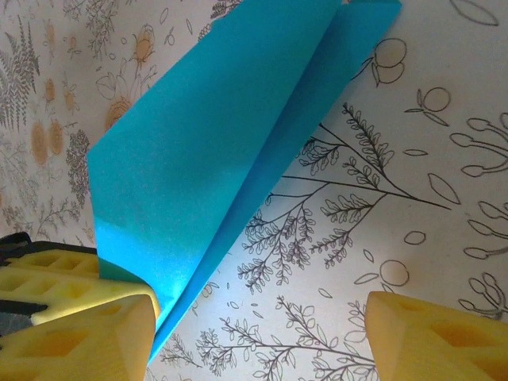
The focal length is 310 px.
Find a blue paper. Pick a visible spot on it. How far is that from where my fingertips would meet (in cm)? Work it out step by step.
Where the fingertips would meet: at (260, 308), depth ≈ 9.3 cm
Blue paper: at (184, 168), depth ≈ 10.2 cm
Ahead = object depth - fingertip depth = 10.2 - 9.3 = 0.9 cm
Right of the fingertips ≈ -2.5 cm
Down from the fingertips ≈ -4.3 cm
Distance = √(ahead² + right² + down²) = √(0.9² + (-2.5)² + (-4.3)²) = 5.1 cm
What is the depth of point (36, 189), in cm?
30.1
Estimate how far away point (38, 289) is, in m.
0.115
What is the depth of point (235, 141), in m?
0.099
